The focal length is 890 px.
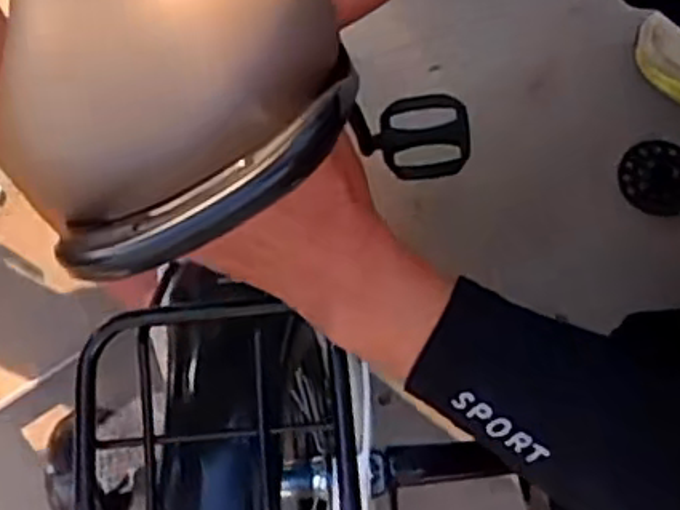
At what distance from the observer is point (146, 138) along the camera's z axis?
313 millimetres

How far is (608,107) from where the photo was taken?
85.6cm

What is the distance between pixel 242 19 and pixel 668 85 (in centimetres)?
63.2

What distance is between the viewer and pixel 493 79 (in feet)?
2.863

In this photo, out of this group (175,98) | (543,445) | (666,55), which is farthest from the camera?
(666,55)

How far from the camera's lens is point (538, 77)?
87.0 centimetres

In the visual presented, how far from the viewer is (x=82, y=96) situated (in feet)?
1.045

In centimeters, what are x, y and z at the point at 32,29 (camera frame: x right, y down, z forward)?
(-11.4, -8.4, 33.0)

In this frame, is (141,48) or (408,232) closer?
(141,48)

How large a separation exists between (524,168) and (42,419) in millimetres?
513

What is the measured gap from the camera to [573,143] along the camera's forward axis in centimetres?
85.6

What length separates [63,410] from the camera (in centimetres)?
82.6

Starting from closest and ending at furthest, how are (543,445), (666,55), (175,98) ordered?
(175,98), (543,445), (666,55)

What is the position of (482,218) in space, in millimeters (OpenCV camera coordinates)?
(136, -35, 844)

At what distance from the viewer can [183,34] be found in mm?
318

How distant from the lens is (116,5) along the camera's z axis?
0.323m

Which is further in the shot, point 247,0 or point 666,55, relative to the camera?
point 666,55

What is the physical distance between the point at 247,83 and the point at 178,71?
0.081 feet

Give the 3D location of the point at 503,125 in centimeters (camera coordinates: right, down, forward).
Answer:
(16.0, -12.7, 86.7)

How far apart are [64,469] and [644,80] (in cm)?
63.6

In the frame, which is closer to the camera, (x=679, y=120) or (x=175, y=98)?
(x=175, y=98)

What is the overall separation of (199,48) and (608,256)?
584mm

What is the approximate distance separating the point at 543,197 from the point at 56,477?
50.1cm
